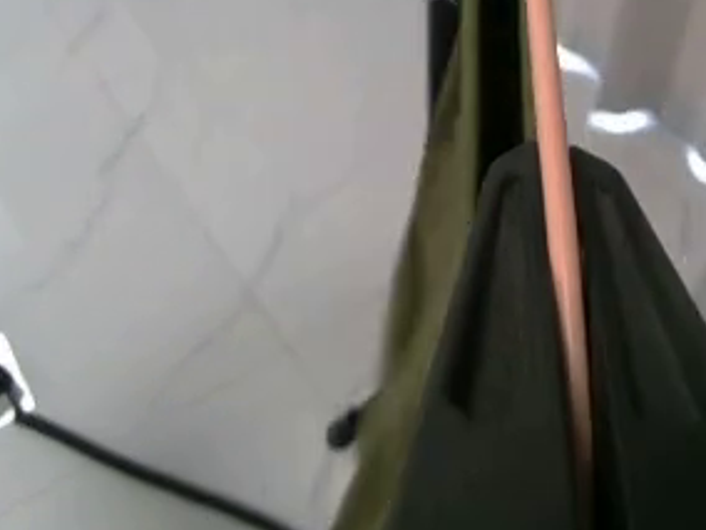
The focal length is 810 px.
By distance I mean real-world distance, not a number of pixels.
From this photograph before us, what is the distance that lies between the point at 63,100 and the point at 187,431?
85.7 cm

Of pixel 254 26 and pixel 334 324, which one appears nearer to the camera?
pixel 334 324

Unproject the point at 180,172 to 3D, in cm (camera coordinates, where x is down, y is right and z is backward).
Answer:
(-18.8, -33.8, -168.2)

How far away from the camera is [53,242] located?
5.268ft

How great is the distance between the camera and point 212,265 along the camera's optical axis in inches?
60.77

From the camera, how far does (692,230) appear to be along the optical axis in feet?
4.932

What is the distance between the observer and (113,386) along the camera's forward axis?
141.7 cm

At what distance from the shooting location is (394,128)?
5.583 ft

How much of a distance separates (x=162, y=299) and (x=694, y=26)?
1.111 metres

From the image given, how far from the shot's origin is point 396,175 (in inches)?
63.87

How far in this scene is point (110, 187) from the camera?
1.675 meters

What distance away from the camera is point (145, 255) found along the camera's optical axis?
1.568 meters

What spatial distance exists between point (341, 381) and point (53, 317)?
526mm

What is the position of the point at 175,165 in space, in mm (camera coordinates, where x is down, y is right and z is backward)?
(-205, -351, -1698)

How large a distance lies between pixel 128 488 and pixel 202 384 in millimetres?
191

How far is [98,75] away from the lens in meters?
1.871

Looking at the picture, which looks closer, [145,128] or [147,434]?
[147,434]

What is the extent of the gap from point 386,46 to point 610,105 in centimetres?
54.4

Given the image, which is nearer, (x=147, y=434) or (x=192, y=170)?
(x=147, y=434)

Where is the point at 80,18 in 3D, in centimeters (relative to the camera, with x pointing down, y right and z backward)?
(-59.1, -64.0, -199.5)

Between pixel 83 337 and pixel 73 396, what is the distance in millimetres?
112
